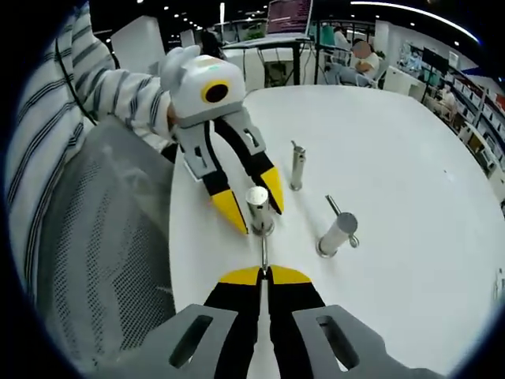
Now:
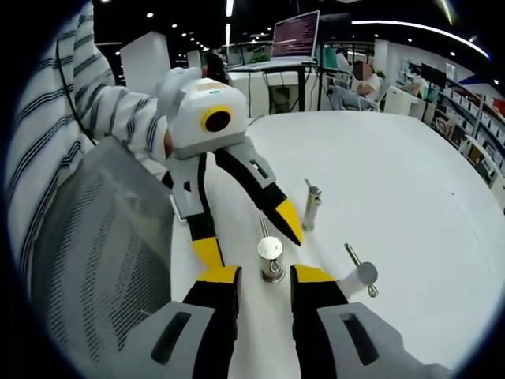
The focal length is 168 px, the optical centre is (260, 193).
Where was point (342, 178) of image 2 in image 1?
[330, 144]
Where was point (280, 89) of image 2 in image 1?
[276, 65]
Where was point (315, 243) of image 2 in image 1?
[302, 202]
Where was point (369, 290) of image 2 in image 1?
[350, 240]
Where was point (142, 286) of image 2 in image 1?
[142, 250]
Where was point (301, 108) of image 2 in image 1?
[296, 82]
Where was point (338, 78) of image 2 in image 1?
[335, 55]
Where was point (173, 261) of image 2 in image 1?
[171, 223]
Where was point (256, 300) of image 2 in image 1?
[246, 254]
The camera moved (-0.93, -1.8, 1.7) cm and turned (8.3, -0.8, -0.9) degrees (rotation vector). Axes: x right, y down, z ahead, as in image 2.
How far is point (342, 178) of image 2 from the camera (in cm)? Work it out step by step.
Match in image 1: (330, 144)
Lens distortion: too large to triangulate
Estimated depth: about 26.4 cm
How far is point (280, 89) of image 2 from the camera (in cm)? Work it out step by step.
Match in image 1: (276, 65)
Lens distortion: too large to triangulate
Estimated depth: about 208.3 cm
